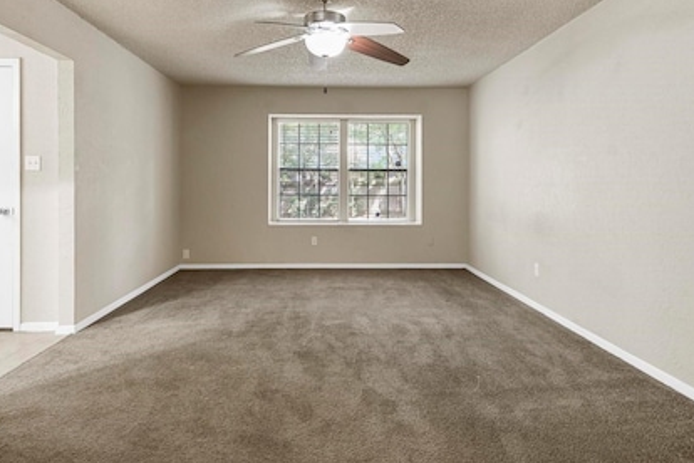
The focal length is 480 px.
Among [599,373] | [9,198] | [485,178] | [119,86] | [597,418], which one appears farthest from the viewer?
[485,178]

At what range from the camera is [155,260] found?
5710 mm

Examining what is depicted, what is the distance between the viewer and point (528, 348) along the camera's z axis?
3653 mm

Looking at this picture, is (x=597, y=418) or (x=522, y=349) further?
(x=522, y=349)

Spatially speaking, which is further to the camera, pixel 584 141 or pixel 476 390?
pixel 584 141

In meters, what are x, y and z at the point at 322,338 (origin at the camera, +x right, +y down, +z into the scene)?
(-0.20, 0.80, 3.82)

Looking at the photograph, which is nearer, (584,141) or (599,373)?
(599,373)

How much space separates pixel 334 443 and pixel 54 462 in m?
1.20

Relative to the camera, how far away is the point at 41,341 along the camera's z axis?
365 cm

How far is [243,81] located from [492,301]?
13.2ft

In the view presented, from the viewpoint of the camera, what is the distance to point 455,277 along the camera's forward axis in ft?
20.6

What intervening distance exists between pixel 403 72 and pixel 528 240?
242 cm

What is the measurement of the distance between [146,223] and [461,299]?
354 cm

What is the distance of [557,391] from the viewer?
2903mm

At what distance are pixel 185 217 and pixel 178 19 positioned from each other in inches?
136

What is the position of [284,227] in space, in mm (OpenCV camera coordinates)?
(-901, -84, 6835)

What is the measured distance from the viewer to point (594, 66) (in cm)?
366

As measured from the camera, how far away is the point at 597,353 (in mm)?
3555

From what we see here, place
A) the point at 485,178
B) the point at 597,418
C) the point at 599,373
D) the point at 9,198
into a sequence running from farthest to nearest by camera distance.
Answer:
the point at 485,178 → the point at 9,198 → the point at 599,373 → the point at 597,418

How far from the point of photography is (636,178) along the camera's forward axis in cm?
324

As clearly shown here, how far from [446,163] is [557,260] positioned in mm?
2836

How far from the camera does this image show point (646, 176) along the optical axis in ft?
10.3

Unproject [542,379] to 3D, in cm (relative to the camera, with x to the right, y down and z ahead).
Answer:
(117, 88, 307)
